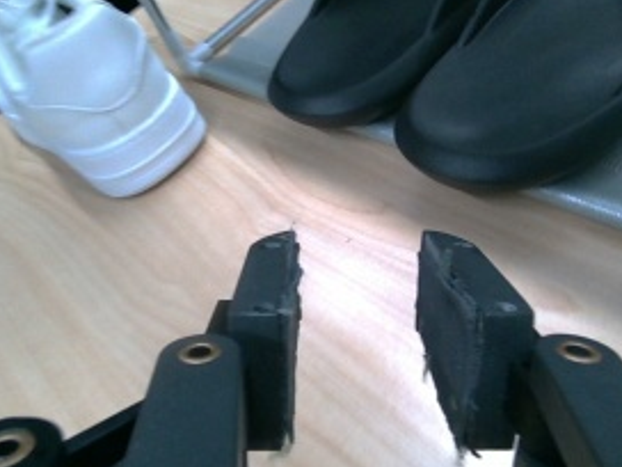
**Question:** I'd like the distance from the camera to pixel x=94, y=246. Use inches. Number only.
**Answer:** 11.5

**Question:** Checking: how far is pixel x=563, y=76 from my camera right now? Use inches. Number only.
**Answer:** 7.9

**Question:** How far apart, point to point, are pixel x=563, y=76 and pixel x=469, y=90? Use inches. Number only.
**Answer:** 1.4

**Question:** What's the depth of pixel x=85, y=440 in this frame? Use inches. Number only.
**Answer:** 2.5

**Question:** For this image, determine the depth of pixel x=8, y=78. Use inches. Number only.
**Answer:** 10.6

